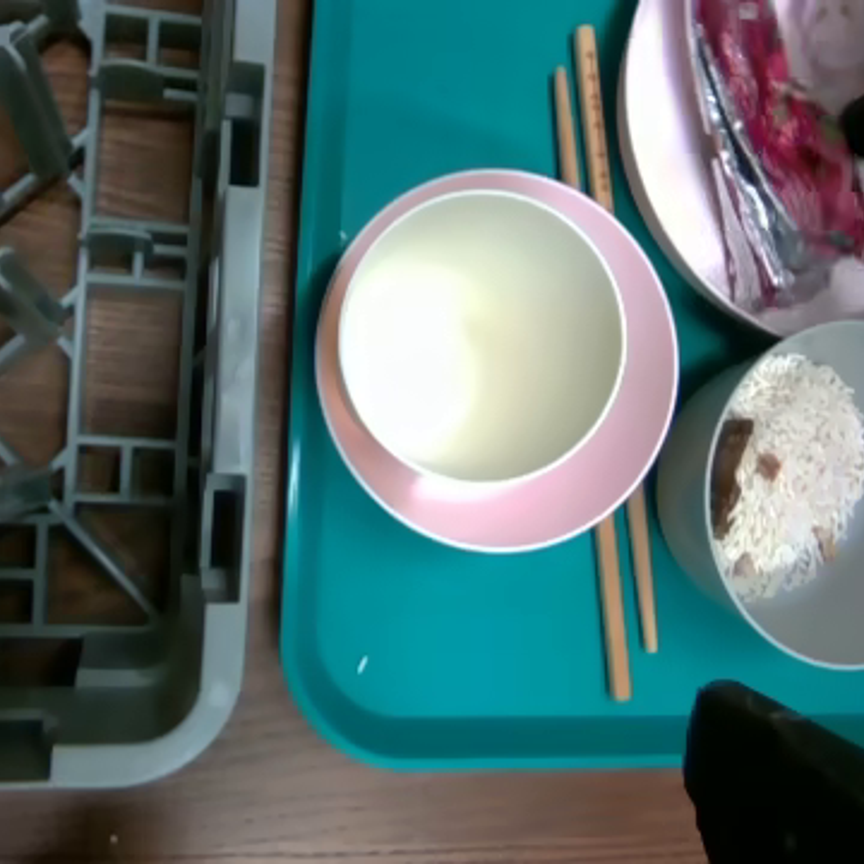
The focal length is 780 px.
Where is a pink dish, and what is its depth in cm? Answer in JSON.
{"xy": [517, 517], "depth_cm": 25.1}
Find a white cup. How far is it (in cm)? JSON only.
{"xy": [478, 315], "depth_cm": 26.2}
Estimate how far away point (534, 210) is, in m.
0.20
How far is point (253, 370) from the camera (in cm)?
17.6
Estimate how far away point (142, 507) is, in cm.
26.1
